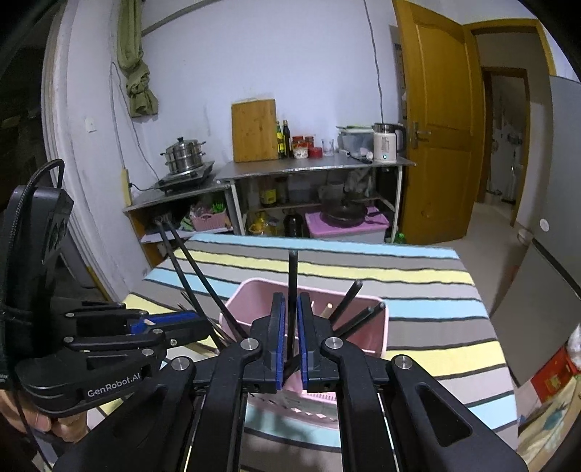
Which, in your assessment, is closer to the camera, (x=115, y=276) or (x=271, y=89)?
(x=115, y=276)

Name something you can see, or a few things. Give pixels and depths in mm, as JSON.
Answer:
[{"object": "white kettle", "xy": [385, 147], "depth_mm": 1118}]

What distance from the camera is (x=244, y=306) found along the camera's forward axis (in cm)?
22.4

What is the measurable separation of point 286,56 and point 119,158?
1.315 meters

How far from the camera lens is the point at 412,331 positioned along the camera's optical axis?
0.951ft

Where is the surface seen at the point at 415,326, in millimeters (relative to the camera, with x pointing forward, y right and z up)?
(297, 200, -131)

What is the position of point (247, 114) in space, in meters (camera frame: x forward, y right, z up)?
(1.337, -0.283, 0.892)

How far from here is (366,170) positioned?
4.676 ft

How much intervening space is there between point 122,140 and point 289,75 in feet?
4.022

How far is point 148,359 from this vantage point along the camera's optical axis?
0.280ft

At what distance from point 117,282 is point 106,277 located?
0.087 metres

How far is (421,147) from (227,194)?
127.7 centimetres

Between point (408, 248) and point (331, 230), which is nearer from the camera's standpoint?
point (408, 248)

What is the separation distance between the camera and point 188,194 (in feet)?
3.718

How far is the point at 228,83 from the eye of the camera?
123.1cm

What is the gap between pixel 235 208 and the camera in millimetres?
1245

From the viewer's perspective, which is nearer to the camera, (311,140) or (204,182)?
(204,182)

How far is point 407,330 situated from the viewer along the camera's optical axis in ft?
0.966
